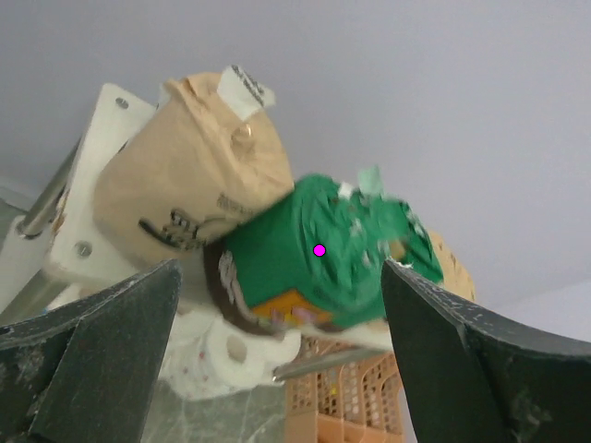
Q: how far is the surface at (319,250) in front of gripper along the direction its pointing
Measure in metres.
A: 0.062 meters
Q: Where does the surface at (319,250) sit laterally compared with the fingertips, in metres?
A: Right 0.014 meters
